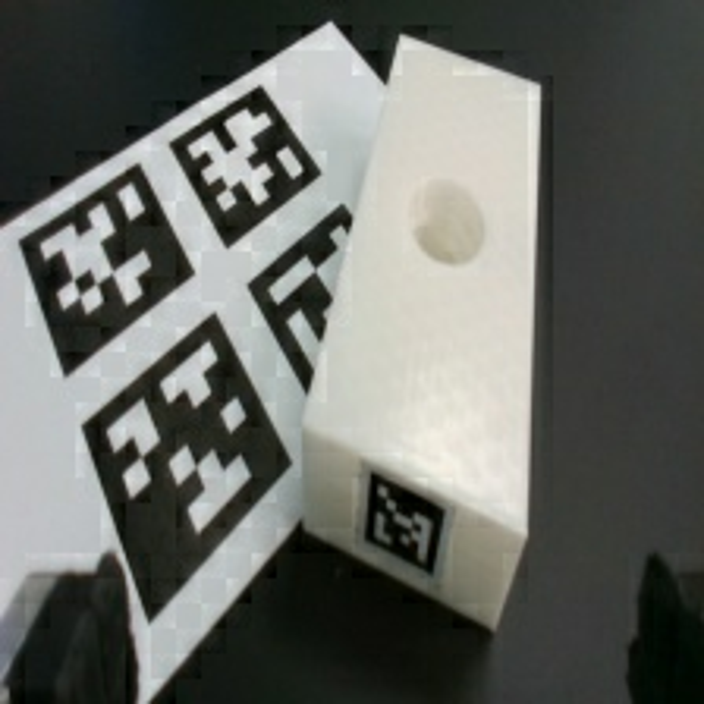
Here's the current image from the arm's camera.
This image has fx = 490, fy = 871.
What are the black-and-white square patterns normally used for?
They are normally used to help a camera work out where things are and which way they face.
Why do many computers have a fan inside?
The fan moves air over the hot parts to keep them from overheating.
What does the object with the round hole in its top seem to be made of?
It seems to be made of plastic.
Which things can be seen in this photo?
There is a white block with a hole and a small marker, a white sheet printed with square markers, a dark surface, and dark gripper tips at the bottom corners.
What would you say the width of the smaller white block at (435, 315) is?
6.0 centimetres or so.
how far apart the smaller white block at (435, 315) and the marker board at (158, 315)
Estimated: 10.0 centimetres.
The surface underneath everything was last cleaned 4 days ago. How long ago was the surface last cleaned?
4 days ago
Estimate the camera's range to the smaller white block at (435, 315).
Approximately 14.7 centimetres.
